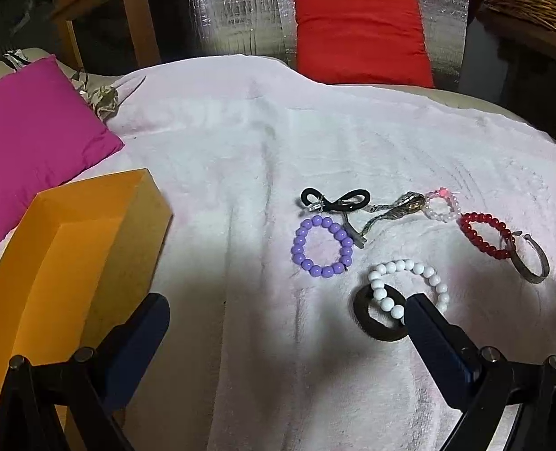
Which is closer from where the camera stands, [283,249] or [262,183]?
[283,249]

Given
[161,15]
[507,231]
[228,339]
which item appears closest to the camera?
[228,339]

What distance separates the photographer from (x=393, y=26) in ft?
1.967

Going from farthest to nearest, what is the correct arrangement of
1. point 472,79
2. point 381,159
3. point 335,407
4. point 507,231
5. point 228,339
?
point 472,79 → point 381,159 → point 507,231 → point 228,339 → point 335,407

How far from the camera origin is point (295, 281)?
0.218 meters

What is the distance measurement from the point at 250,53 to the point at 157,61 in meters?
0.342

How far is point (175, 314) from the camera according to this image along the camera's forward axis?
0.686ft

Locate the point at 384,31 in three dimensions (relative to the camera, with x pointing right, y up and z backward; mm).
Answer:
(306, 558, -605)

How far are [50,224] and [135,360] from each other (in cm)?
33.8

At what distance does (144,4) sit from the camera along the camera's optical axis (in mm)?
583

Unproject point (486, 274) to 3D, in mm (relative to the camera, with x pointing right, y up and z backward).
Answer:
(182, -45, -189)

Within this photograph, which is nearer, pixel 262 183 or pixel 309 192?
pixel 309 192

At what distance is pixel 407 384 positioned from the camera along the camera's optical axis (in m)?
0.148

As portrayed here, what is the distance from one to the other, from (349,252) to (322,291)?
0.043 metres

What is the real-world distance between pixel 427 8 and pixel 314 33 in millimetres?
429

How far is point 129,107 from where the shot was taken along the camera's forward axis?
1.727 feet

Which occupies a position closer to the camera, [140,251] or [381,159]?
[140,251]

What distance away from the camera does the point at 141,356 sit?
3.04 inches

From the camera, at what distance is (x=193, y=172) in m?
0.347

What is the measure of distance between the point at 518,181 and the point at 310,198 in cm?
29.6

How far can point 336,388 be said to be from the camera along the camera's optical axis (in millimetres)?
155

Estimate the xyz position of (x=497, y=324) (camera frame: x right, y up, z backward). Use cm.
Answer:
(17.4, -8.1, -15.7)

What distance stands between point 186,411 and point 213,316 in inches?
3.12
